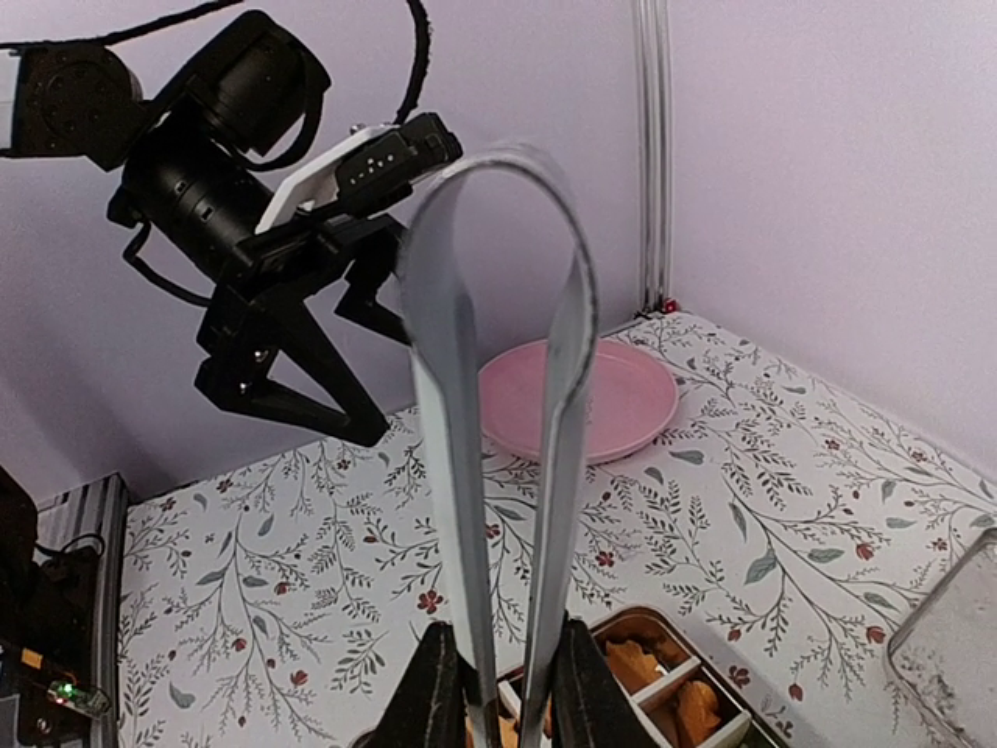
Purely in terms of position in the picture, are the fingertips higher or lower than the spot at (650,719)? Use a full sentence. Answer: The fingertips are higher in the picture.
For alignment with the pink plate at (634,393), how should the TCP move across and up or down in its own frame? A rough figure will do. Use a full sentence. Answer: Aligning the claw with the pink plate at (634,393) in gripper coordinates takes 0.13 m right and 0.15 m down.
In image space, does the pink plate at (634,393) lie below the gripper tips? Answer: No.
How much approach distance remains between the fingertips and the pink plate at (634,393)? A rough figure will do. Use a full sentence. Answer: The remaining forward travel before the fingers are even with the pink plate at (634,393) is 0.39 m.
